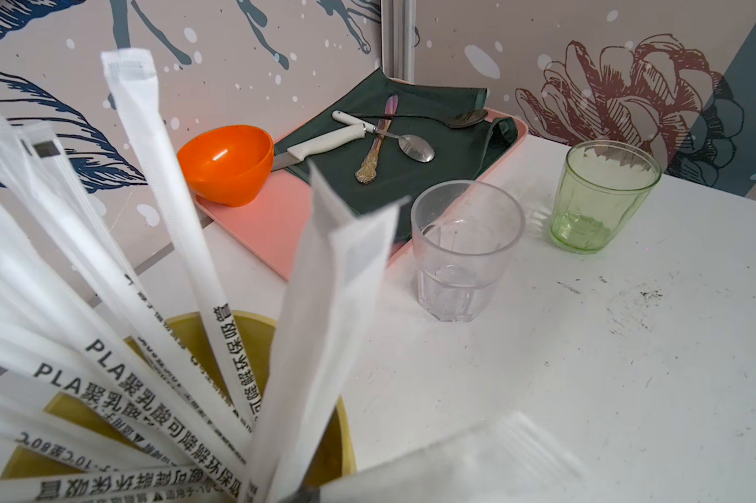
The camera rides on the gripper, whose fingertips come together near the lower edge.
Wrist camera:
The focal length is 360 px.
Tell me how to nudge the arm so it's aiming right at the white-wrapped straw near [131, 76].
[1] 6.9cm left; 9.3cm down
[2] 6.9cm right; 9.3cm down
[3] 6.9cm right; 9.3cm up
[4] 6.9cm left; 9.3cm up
[4]
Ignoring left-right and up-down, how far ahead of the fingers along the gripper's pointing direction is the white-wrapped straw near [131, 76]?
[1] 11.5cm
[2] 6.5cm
[2]
